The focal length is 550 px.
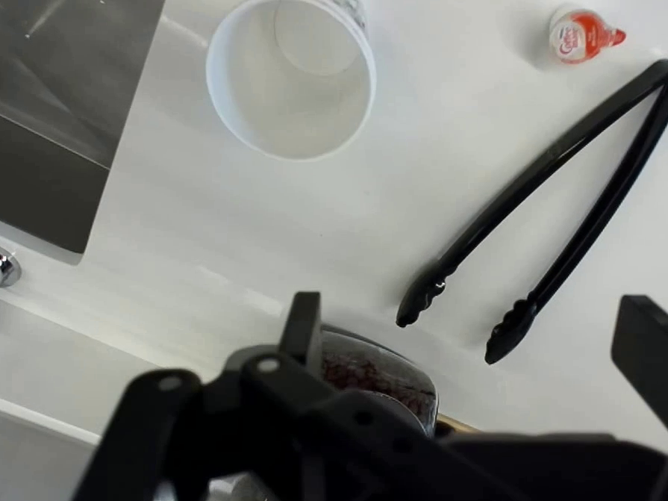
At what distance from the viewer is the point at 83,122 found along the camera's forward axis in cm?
63.2

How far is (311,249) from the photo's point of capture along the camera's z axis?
1.677 ft

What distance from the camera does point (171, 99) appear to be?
0.435 meters

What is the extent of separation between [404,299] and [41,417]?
373mm

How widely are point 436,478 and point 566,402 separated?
595 millimetres

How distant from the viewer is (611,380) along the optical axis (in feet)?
1.862

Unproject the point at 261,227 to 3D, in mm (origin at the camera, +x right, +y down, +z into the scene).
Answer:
(-65, -21, 503)

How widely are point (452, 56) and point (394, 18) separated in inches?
1.92

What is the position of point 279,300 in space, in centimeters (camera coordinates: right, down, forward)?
(-5.5, 5.1, 55.8)

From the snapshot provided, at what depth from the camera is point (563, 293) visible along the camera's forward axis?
0.504 meters

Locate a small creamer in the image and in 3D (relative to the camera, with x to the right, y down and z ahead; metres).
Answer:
(578, 37), at (0.156, -0.136, 0.343)

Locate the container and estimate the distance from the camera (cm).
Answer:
(373, 367), 50.0 cm

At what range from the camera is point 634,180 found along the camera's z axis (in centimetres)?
40.9

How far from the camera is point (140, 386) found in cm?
10.8

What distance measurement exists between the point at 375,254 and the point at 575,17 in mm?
251

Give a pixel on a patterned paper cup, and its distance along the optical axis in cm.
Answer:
(291, 76), 37.5 cm

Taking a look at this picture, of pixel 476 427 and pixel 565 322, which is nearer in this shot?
pixel 565 322

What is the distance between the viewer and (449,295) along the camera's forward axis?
52.4 centimetres

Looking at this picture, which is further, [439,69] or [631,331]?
[439,69]

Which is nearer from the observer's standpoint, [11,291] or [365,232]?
[365,232]
